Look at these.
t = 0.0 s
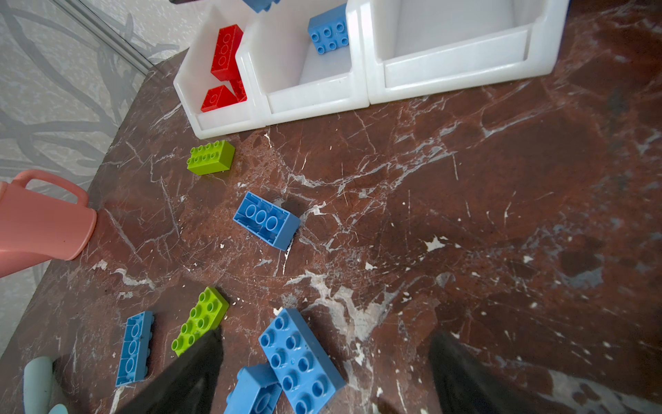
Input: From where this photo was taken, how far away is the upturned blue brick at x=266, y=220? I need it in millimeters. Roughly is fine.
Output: 221 mm.
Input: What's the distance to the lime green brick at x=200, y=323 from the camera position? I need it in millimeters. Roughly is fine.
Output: 224 mm.
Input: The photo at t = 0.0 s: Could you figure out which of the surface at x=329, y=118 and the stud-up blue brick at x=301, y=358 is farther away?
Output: The surface at x=329, y=118.
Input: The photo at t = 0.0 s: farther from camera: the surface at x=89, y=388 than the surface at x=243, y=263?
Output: Yep.
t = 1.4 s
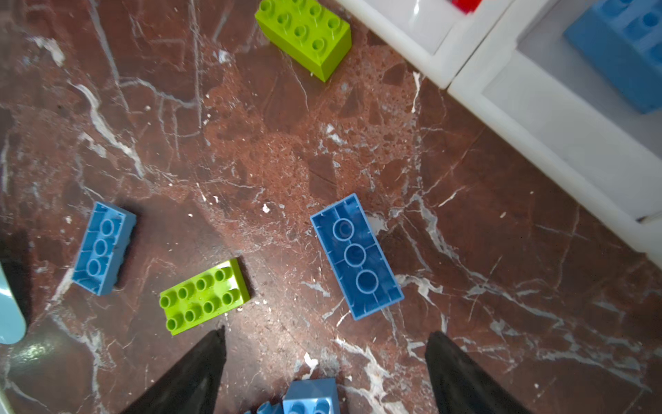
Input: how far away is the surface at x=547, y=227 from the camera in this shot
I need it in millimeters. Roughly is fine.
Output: 143 mm.
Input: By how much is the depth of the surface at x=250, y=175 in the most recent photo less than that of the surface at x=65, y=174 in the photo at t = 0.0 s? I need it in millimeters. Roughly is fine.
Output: 363 mm.
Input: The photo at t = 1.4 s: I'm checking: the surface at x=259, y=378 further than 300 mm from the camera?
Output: Nope.
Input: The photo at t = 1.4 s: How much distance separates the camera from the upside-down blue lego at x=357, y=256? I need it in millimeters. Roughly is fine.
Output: 144 mm.
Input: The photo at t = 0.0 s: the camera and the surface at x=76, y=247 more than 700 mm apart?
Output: Nope.
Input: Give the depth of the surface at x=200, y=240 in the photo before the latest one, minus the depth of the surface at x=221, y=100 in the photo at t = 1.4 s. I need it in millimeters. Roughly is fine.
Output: 97 mm.
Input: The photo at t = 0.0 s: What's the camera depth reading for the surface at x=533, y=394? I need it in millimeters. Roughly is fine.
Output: 122 mm.
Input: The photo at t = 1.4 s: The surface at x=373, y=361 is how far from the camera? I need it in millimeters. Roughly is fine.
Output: 156 mm.
